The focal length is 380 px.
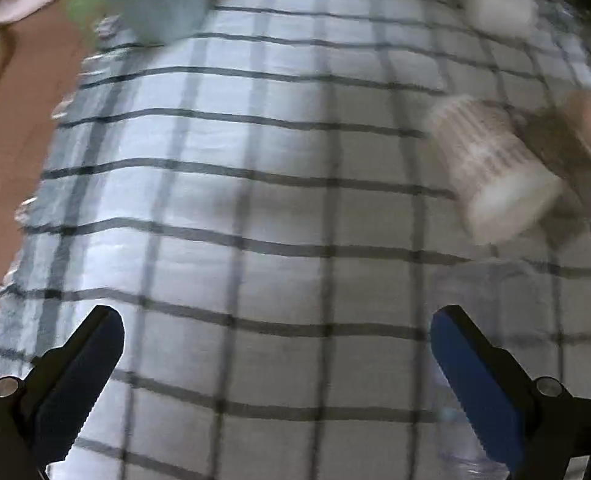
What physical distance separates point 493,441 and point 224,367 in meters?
0.18

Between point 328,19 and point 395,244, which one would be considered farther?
point 328,19

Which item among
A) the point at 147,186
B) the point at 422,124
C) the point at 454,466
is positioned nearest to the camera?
the point at 454,466

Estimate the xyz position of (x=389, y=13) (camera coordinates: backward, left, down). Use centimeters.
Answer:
(-34.5, -10.6, -24.3)

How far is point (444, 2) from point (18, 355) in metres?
0.55

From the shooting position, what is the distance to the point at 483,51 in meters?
0.33

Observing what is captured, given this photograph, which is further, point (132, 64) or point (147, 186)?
point (132, 64)

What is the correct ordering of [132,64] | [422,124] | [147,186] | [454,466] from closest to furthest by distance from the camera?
[454,466] → [147,186] → [422,124] → [132,64]

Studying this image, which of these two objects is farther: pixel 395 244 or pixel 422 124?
pixel 422 124

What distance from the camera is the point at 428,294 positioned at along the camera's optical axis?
0.24 meters

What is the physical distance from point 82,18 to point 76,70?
0.15m

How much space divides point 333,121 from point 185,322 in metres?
0.19

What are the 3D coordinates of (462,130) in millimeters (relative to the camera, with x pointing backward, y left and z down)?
(-227, -113, -71)

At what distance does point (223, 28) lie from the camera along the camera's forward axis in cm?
33.7

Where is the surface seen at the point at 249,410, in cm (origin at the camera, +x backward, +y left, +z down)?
(-21.2, 2.7, 10.5)

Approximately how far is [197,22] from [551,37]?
1.418ft

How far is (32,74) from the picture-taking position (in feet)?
1.09

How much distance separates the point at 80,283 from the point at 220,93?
0.636 ft

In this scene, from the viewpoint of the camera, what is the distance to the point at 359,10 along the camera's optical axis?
1.138ft

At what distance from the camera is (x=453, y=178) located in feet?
0.78

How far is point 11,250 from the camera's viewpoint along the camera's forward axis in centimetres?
25.2

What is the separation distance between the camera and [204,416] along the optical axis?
210 mm

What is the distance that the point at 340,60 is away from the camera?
31.6 cm
